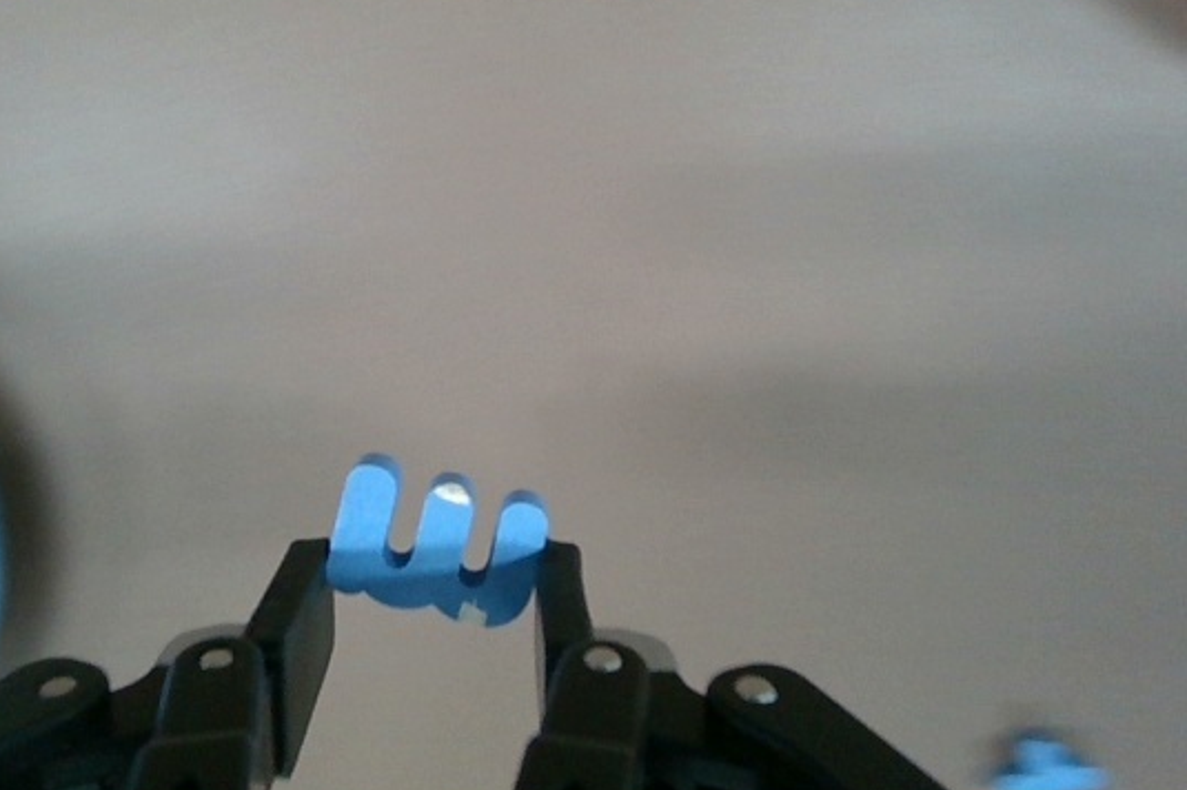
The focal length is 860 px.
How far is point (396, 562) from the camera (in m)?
0.157
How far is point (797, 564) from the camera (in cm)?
29.3
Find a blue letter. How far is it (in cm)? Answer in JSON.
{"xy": [433, 538], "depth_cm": 15.4}
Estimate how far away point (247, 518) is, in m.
0.309
